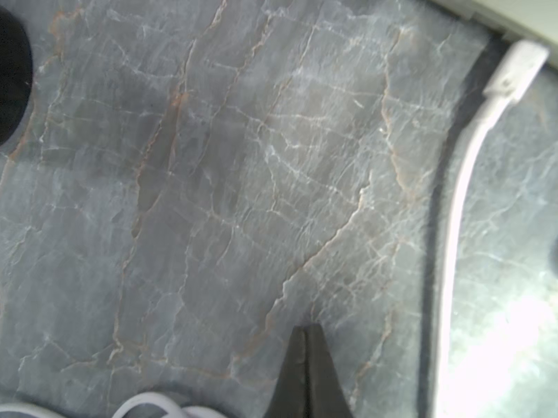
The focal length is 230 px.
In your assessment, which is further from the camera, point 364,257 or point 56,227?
point 56,227

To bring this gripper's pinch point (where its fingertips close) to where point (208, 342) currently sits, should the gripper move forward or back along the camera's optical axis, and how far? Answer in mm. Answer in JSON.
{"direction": "forward", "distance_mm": 21}

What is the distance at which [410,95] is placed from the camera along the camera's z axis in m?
0.087

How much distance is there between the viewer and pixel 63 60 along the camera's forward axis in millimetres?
151

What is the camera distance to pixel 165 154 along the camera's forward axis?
0.126 m

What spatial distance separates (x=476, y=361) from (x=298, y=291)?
0.069 m

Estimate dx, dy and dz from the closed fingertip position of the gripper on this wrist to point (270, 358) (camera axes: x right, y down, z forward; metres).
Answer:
(-0.013, 0.013, 0.011)

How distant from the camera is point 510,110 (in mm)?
76

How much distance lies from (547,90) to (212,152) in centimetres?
13.2

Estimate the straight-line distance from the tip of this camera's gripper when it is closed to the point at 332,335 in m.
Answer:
0.013

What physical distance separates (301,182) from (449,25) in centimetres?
8.0

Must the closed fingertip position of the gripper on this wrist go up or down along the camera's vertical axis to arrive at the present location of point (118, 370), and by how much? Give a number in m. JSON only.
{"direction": "down", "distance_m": 0.031}

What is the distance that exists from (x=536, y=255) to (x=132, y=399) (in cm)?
19.1

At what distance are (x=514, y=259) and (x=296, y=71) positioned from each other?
108 mm

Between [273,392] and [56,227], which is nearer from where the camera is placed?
[273,392]

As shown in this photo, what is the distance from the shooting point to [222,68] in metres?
0.115

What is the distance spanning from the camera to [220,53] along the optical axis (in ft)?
0.379

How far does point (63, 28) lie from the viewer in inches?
5.95

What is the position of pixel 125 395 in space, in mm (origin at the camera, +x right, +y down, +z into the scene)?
(-80, 92, 133)

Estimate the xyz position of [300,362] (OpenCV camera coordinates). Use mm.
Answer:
(7, 45, 74)

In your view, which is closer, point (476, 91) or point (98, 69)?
point (476, 91)

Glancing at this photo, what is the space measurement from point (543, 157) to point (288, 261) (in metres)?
0.100

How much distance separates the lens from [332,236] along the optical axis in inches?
3.82

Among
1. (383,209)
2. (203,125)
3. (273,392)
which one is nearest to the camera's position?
(273,392)

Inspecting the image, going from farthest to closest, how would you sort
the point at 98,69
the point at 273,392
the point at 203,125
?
the point at 98,69 > the point at 203,125 > the point at 273,392

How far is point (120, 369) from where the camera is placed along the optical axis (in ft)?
0.442

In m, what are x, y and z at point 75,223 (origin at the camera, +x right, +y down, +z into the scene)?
(-0.115, 0.008, 0.147)
